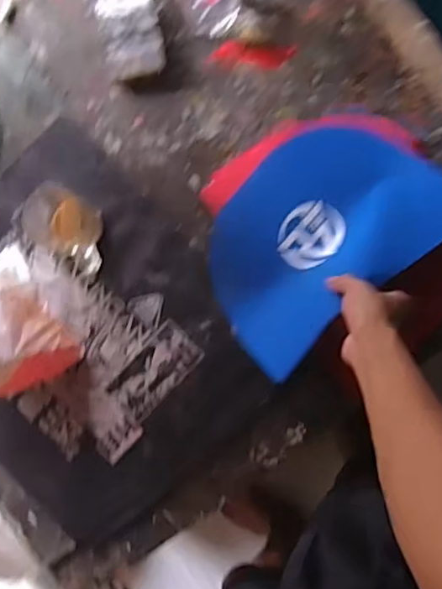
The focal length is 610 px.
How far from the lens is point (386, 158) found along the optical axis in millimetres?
718

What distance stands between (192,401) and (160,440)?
0.212 feet

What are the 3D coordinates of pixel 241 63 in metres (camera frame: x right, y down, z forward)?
(0.026, -0.269, 0.758)

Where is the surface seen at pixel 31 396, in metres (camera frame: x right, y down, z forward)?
(-0.235, 0.131, 0.769)

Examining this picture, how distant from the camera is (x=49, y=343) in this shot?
2.227 feet

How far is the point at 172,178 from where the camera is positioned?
30.09 inches

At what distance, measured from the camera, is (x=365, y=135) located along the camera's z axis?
730 mm

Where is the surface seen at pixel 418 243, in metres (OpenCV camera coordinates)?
(0.223, -0.054, 0.689)

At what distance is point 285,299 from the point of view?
2.412ft

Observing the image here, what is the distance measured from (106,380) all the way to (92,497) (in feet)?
0.506

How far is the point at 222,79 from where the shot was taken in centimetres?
76.0

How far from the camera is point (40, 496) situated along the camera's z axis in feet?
2.549

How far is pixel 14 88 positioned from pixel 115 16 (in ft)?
0.498

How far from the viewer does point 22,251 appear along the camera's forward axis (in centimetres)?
74.9

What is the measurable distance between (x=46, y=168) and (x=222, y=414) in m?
0.370

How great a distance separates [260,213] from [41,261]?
0.271 meters

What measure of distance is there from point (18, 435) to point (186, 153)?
16.00 inches

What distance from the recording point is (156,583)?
1.397m
